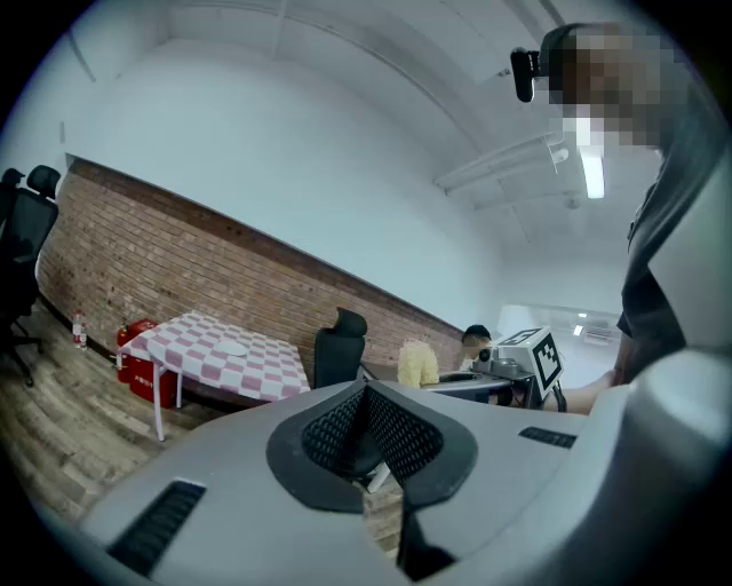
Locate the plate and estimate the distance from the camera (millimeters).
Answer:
(230, 348), 737 millimeters

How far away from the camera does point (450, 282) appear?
1.826 m

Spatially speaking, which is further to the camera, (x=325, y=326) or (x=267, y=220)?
(x=325, y=326)

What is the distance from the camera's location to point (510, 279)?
2.283m

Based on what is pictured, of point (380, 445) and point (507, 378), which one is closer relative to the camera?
point (380, 445)

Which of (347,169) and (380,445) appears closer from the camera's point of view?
(380,445)

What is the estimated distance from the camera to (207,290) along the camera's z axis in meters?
0.966

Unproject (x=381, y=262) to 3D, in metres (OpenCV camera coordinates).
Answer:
(0.148, -0.260, 1.409)

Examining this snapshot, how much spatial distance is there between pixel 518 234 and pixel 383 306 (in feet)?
8.293

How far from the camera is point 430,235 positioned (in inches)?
64.66

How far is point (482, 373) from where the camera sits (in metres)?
0.189

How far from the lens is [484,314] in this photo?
226.5cm

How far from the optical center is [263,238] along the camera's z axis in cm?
112.0

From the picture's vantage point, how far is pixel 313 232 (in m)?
1.151

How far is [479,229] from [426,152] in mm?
1259

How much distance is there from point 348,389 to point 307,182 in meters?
1.372

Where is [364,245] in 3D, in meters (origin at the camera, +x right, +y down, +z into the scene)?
(0.006, -0.382, 1.328)

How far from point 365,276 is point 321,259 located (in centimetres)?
36.5
